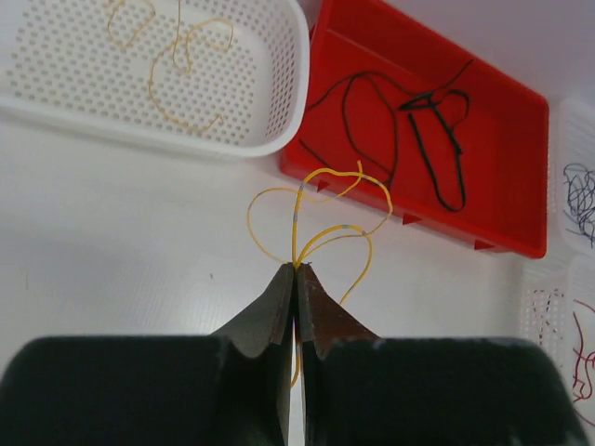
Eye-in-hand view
Q: Distance of point <495, 301> from the lens?
1: 59.6cm 2: 106.2cm
A: 1
Q: I need to know if point <391, 246> is closer than 30cm to the camera.
1: No 2: Yes
A: 1
Q: please estimate depth for point <271, 411>
1: 6.1cm 2: 12.5cm
A: 1
Q: 23cm — is point <257, 149> closer than that to the camera?
1: Yes 2: No
A: 2
Q: What's the range from the camera to point <137, 42>?
1: 44.2cm 2: 23.8cm
A: 1
Q: Which is at a greater distance from the camera, point <218, 125> or point <26, 214>?
1: point <218, 125> 2: point <26, 214>
A: 1
